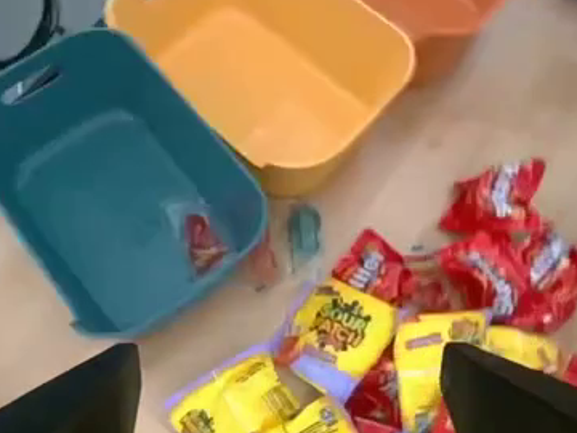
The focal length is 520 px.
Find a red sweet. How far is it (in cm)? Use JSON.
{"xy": [489, 209], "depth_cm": 38.9}
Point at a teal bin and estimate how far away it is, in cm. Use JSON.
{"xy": [96, 156], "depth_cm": 41.5}
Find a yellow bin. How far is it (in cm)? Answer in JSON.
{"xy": [286, 60], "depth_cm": 45.0}
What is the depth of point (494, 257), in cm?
38.1
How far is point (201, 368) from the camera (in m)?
0.373
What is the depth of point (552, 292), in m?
0.376
